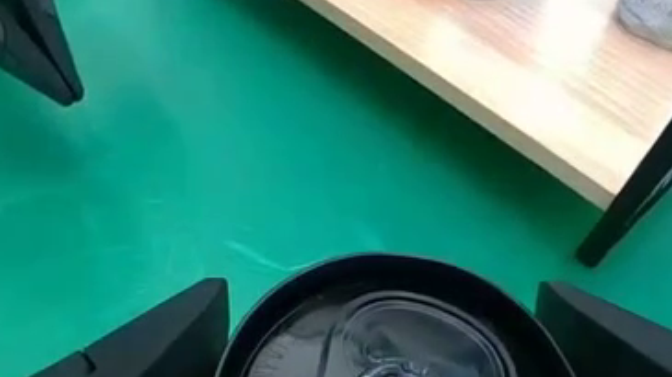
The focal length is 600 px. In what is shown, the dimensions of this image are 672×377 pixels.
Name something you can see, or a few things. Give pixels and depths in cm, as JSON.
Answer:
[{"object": "shelf", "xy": [472, 61], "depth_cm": 32.6}]

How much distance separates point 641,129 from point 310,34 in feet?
0.713

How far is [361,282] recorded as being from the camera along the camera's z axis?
0.335 ft

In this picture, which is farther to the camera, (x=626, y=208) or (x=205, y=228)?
(x=205, y=228)

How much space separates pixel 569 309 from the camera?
0.320ft

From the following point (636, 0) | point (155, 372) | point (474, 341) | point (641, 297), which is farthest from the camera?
point (636, 0)

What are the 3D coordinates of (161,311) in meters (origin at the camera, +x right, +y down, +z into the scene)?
(-0.026, 0.018, 0.087)

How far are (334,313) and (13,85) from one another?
0.327 meters

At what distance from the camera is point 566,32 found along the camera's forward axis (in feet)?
1.152

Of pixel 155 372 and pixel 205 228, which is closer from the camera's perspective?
pixel 155 372

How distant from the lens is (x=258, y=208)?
0.309 metres

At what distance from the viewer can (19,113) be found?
33.8 cm

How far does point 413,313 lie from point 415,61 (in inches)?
9.64

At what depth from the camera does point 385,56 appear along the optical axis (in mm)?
338

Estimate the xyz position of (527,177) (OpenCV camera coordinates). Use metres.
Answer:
(0.109, -0.006, 0.340)

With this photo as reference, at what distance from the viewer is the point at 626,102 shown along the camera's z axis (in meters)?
0.314

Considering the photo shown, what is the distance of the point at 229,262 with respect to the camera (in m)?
0.286
